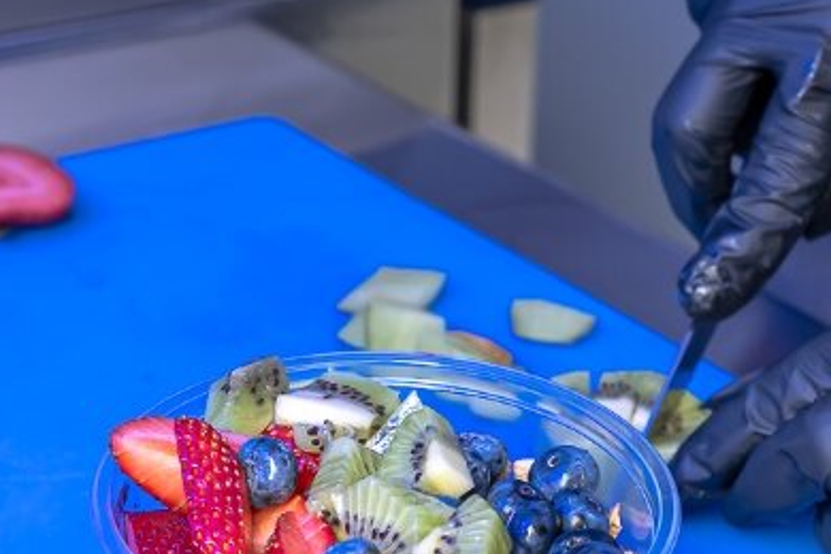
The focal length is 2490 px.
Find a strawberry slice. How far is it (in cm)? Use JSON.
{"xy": [216, 506], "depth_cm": 52.0}
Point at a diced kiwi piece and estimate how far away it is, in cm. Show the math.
Position in the image: (333, 410)
Edges: (275, 418), (395, 399)
Apparent size = sqrt((395 - 275)^2 + (418 - 399)^2) = 121 px
Physical size ≈ 2.7 cm
Depth = focal length * physical size / apparent size = 2490 * 2.7 / 121 = 55.6 cm
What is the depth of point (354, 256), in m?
0.725
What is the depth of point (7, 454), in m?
0.629
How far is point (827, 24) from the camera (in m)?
0.648
